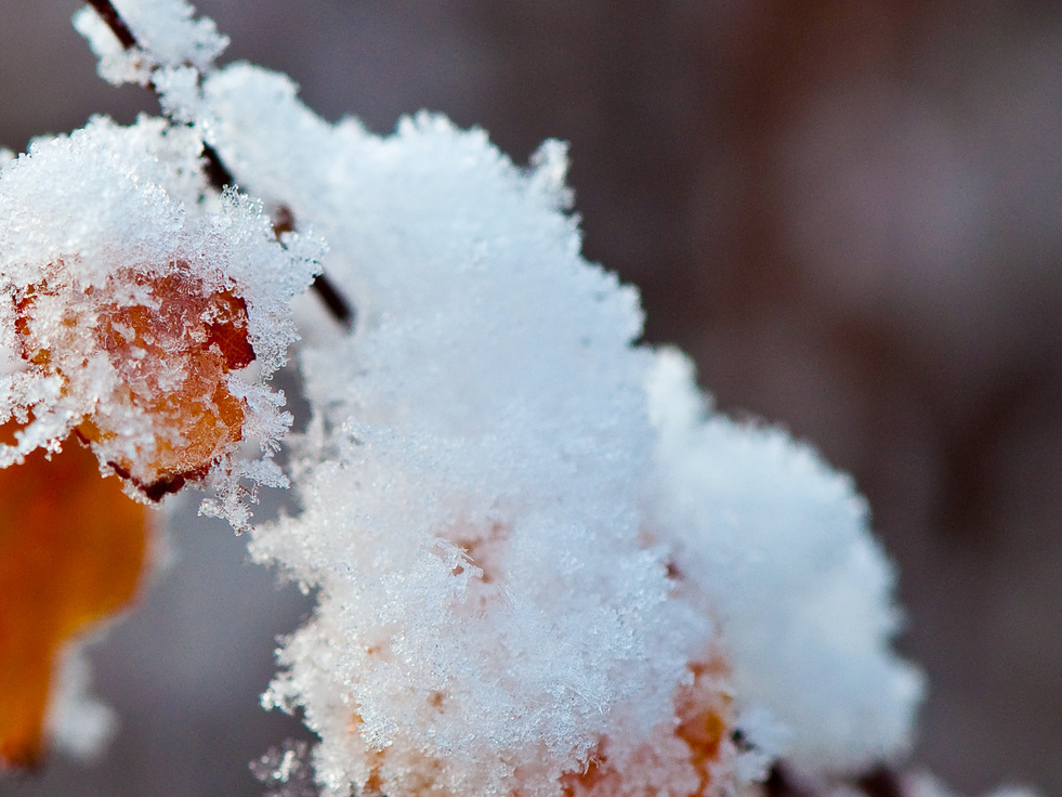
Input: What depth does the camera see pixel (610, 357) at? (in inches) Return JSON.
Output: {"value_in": 2.6}
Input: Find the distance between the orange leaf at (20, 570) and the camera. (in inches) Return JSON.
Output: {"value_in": 3.0}
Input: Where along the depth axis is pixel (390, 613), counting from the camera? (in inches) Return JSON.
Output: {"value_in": 2.1}
